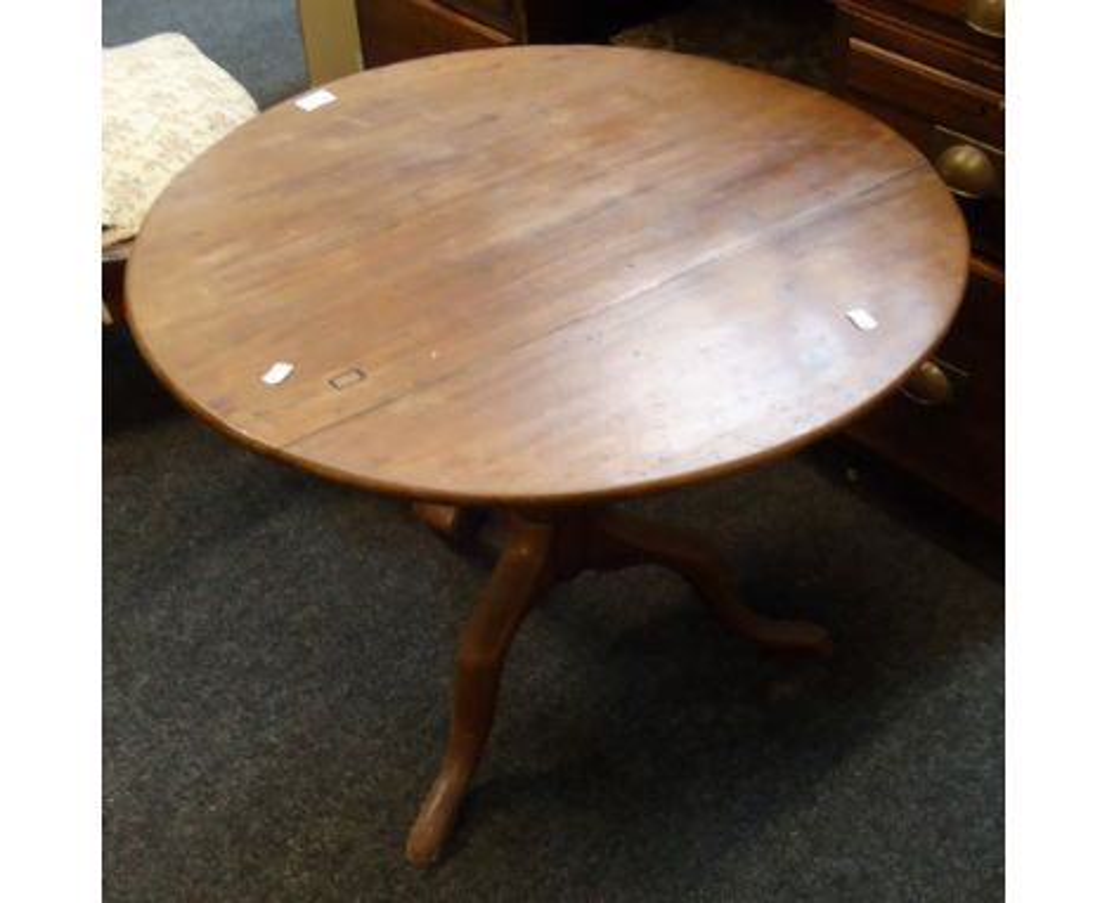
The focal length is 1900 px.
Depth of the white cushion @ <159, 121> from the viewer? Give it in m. 2.50
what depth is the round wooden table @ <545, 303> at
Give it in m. 1.73
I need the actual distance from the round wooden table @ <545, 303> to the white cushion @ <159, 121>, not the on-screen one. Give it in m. 0.97
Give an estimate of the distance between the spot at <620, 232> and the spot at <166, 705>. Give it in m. 0.80
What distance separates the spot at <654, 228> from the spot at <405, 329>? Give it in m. 0.27
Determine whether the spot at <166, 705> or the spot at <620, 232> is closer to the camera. spot at <620, 232>
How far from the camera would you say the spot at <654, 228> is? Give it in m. 1.81
